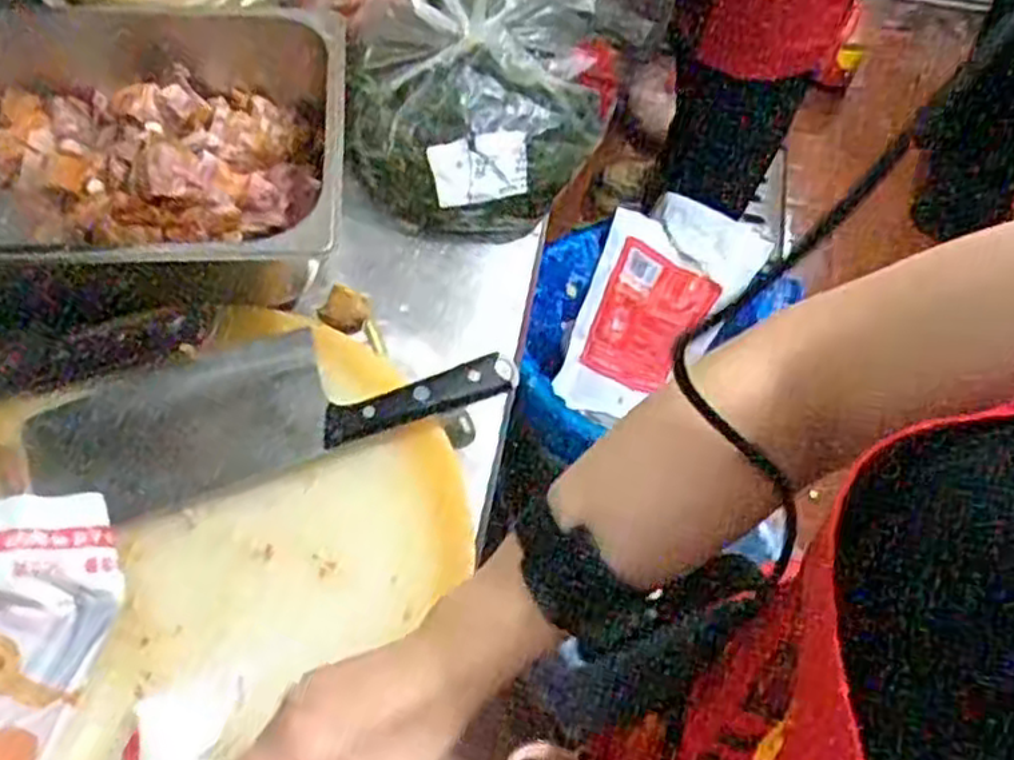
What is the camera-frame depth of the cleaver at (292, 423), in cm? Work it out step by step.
Edges: (31, 485), (497, 352)
Actual size parallel to the image plane ≈ 32.6 cm
Size in pixels = √((497 − 31)² + (485 − 352)²) = 485 px
Focal length ≈ 870 px
Distance = focal length × actual size / size in pixels = 870 × 32.6 / 485 = 58.5 cm
